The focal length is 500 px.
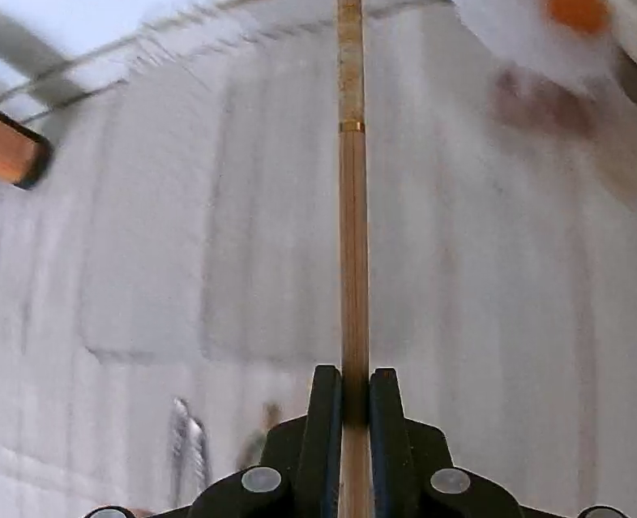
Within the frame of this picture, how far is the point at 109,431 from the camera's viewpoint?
1.224 feet

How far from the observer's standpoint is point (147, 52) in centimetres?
43.6

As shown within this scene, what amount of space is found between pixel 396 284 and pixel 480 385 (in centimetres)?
8.4

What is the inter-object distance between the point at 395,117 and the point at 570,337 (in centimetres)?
19.5

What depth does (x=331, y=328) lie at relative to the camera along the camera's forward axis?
1.076 ft

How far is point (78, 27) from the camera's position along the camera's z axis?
1.330ft

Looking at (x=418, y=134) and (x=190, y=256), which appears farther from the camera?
(x=190, y=256)

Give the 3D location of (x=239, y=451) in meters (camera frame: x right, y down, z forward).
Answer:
(-0.057, 0.134, 0.329)

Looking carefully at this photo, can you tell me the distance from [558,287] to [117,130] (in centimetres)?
41.6

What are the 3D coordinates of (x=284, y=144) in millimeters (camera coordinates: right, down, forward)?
(-27, -87, 377)

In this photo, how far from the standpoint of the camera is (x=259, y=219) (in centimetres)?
36.8

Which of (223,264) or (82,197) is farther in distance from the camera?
(82,197)

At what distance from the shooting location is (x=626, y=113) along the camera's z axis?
212mm

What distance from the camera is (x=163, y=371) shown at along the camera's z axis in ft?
1.206

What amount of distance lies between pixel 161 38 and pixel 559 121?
350 millimetres

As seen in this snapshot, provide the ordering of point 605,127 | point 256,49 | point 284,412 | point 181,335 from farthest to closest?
point 256,49
point 181,335
point 284,412
point 605,127

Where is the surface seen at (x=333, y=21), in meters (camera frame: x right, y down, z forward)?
(0.010, -0.201, 0.390)

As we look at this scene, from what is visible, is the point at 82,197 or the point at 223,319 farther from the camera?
the point at 82,197

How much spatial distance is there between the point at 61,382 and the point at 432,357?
12.97 inches

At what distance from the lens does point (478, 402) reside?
281 mm

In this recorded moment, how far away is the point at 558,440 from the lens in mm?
257

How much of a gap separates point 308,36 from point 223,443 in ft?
1.086

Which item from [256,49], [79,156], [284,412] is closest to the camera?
[284,412]
